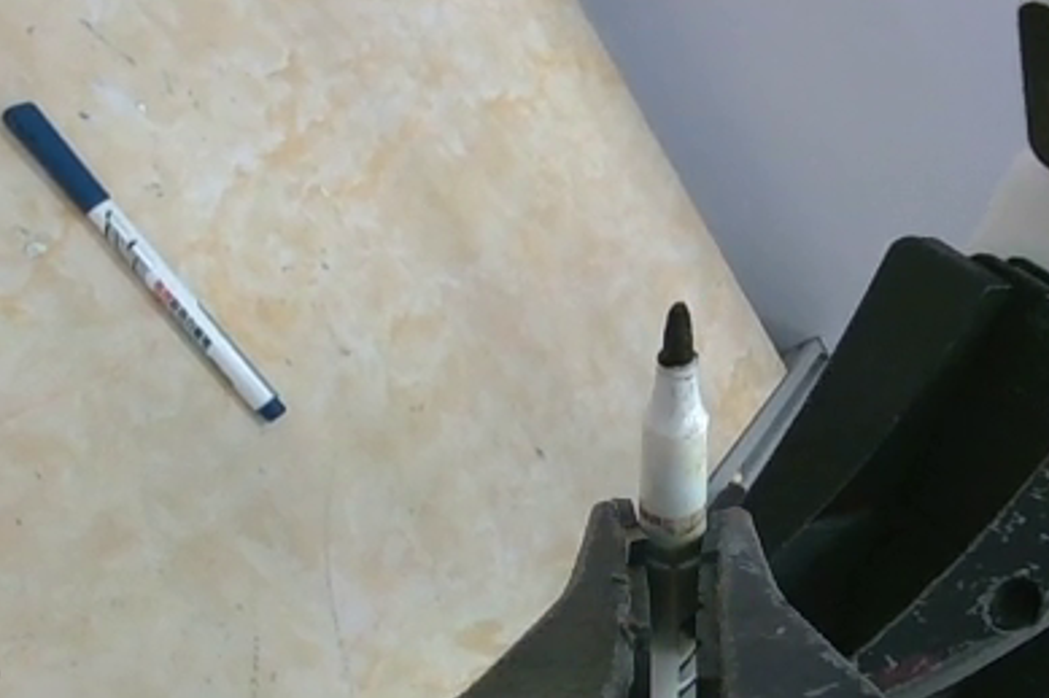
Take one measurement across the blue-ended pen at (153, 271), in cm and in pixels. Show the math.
Real size: about 14.1 cm
Edge pixels: (12, 106), (276, 415)
Size in pixels = sqrt((276 - 12)^2 + (415 - 106)^2) = 406 px
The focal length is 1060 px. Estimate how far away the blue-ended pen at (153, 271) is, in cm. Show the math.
Depth = focal length * real size / size in pixels = 1060 * 14.1 / 406 = 36.8 cm
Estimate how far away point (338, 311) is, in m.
0.462
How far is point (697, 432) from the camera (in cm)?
12.1
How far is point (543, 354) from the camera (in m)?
0.564
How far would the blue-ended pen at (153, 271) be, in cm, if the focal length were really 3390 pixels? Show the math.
Depth = focal length * real size / size in pixels = 3390 * 14.1 / 406 = 117.7 cm
